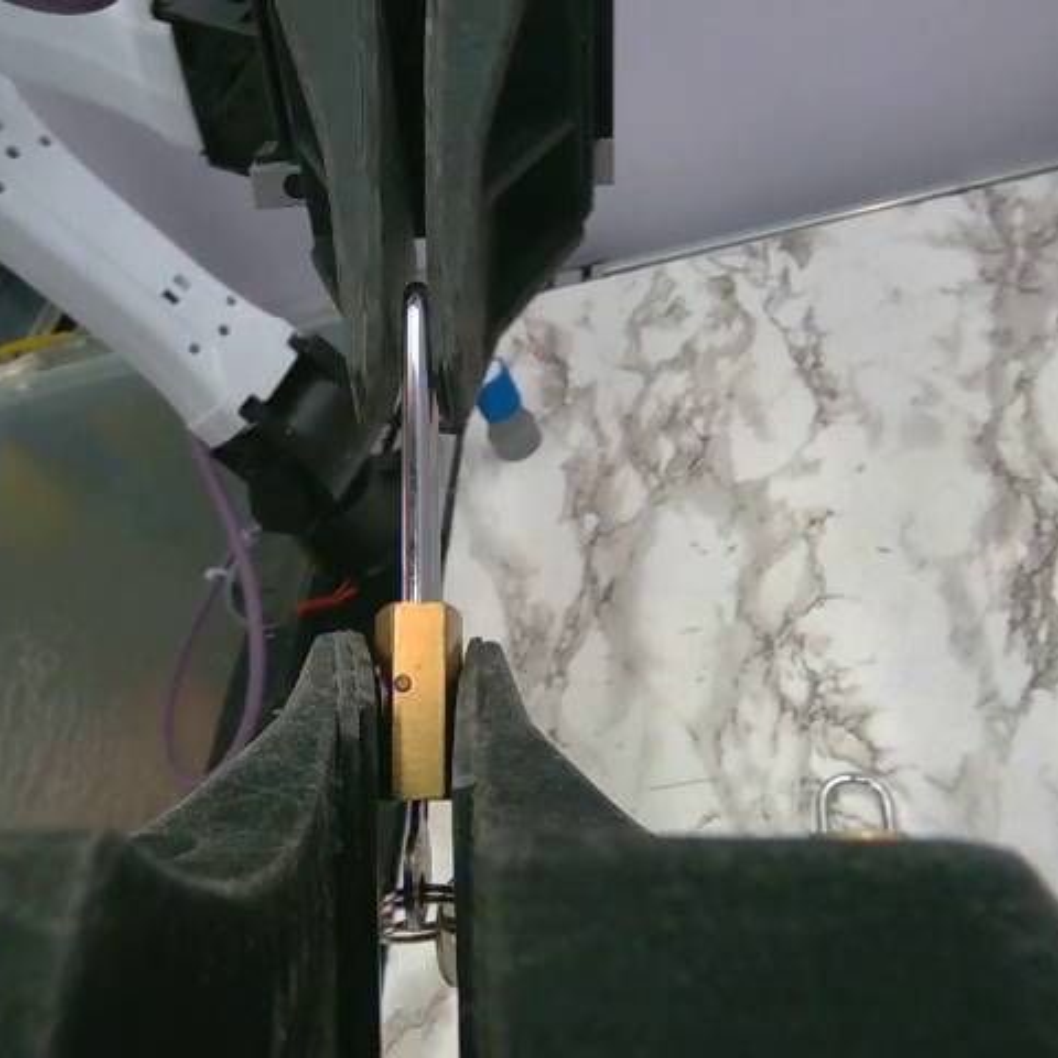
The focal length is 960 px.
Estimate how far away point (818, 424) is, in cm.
53.9
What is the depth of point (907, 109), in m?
0.635
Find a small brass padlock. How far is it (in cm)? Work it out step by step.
Position in the image: (836, 783)
Edges: (816, 806), (893, 806)
Apparent span = 893 - 816 = 77 px
Actual span ≈ 3.1 cm
Depth = focal length · actual span / apparent span = 960 · 3.1 / 77 = 38.6 cm
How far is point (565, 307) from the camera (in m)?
0.690
